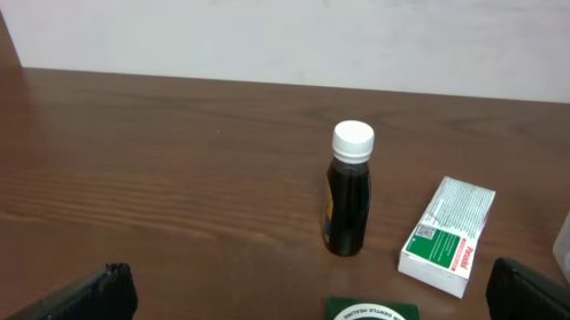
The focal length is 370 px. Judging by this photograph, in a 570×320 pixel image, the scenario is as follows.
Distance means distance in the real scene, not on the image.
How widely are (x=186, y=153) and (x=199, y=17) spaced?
249 mm

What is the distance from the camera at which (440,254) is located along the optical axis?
0.28 metres

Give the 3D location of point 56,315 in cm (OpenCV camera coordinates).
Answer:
(-4.1, 2.8, 7.0)

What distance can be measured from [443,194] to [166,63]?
491 millimetres

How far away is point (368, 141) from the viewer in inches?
10.32

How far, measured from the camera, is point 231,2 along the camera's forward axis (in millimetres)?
555

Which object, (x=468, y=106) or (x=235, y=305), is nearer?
(x=235, y=305)

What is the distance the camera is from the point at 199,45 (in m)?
0.60

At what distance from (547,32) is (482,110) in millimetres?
142

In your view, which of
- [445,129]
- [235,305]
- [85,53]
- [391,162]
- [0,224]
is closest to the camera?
[235,305]

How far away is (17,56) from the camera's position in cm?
66.4

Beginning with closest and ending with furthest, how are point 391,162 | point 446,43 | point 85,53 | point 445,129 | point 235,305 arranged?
point 235,305 → point 391,162 → point 445,129 → point 446,43 → point 85,53

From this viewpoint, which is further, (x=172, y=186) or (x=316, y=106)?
(x=316, y=106)

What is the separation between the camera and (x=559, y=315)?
6.8 cm

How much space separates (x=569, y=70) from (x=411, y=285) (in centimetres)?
47.4

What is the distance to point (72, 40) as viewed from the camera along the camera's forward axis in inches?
24.79

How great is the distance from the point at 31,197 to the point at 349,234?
12.36 inches

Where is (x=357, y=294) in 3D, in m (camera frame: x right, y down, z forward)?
(0.056, 0.103, 0.286)

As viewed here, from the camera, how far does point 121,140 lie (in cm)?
47.1

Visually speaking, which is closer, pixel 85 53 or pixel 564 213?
pixel 564 213

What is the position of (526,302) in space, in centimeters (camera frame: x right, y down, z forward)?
(5.2, 3.0, 7.8)

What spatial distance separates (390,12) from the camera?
52.8 centimetres

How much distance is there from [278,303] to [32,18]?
2.067 feet
